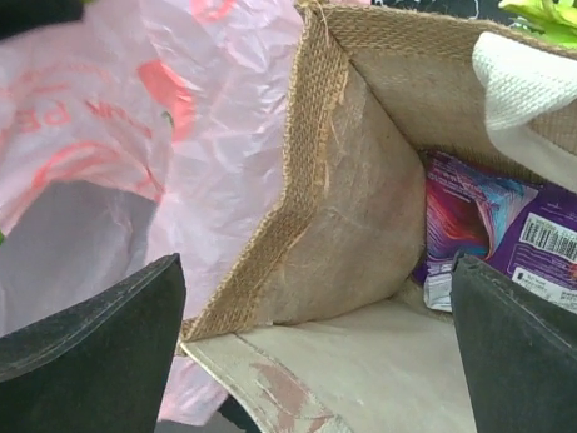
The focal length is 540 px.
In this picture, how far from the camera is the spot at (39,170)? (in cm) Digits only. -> 38.6
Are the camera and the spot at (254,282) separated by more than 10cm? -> yep
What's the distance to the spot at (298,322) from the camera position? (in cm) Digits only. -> 26.0
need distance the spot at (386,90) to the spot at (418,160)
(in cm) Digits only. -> 10.0
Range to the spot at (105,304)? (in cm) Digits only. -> 10.8
